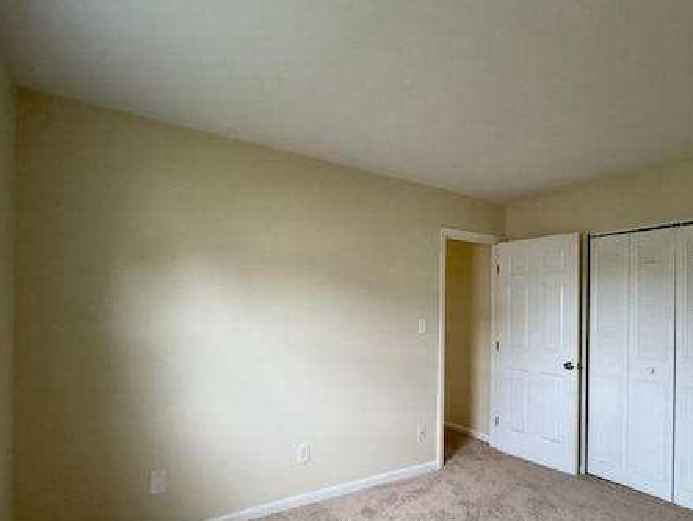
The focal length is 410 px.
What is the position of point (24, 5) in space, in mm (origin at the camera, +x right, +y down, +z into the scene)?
(-1084, -846, 1558)

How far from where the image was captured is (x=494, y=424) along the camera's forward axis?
12.3 ft

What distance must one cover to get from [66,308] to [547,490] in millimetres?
3268

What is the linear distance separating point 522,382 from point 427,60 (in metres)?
2.88

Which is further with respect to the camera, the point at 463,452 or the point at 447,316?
the point at 447,316

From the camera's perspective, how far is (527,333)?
139 inches

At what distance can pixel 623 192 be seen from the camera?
3.12m

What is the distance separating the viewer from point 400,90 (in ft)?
6.67

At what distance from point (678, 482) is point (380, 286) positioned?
247 cm

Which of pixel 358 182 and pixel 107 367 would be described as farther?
pixel 358 182

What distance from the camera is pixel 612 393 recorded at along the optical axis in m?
3.02

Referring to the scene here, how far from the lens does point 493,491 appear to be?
9.03ft

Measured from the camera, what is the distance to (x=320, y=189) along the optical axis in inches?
116

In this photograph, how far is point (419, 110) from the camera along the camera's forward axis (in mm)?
2226

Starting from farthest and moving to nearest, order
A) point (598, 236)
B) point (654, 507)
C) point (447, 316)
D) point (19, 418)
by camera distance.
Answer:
point (447, 316) → point (598, 236) → point (654, 507) → point (19, 418)

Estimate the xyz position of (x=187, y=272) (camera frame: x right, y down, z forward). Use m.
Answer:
(-0.90, 0.08, 2.40)

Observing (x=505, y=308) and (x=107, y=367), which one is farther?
(x=505, y=308)

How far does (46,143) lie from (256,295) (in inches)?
49.9

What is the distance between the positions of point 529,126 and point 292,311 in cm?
179

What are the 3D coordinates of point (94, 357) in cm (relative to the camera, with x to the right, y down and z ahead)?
(-128, 51, 211)

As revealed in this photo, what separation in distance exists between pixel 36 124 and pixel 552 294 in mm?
3582

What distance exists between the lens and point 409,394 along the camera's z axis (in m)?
3.17

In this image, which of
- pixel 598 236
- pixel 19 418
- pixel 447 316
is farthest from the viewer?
pixel 447 316
